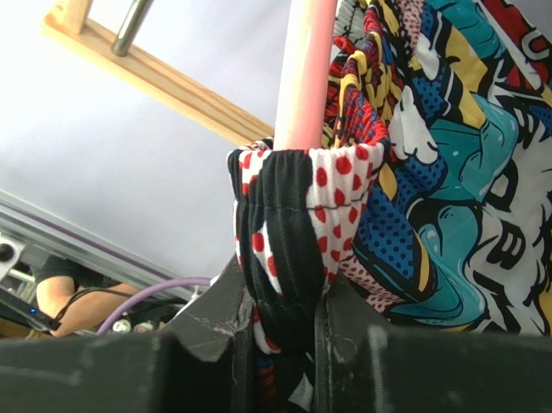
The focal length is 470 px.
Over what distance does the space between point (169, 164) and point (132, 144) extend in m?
0.05

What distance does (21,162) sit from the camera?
0.60 meters

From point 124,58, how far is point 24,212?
0.42 meters

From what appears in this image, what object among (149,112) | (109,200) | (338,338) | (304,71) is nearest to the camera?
(338,338)

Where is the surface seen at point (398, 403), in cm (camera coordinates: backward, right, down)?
(-3.3, 0.9, 1.4)

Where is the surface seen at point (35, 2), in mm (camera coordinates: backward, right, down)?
(-463, -235, -201)

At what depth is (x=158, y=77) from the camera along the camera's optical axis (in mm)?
311

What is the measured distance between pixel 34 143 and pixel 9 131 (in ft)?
0.10

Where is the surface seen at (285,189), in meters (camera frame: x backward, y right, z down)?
(-0.093, 0.002, -0.003)

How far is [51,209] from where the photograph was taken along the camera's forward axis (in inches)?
25.36

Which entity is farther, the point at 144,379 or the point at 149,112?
the point at 149,112

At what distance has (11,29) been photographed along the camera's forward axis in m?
0.48

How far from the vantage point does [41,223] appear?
637 millimetres

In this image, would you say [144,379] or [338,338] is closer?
[144,379]

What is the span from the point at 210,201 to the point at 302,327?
0.53 m

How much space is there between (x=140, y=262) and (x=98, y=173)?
159mm

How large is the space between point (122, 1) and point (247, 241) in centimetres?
41.8

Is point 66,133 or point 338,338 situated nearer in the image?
point 338,338

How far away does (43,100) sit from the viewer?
21.03 inches

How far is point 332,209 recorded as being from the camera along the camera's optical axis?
9.5cm

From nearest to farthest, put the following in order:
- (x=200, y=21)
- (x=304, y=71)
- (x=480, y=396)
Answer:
(x=480, y=396) → (x=304, y=71) → (x=200, y=21)

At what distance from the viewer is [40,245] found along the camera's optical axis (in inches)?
25.61

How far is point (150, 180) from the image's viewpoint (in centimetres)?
59.9
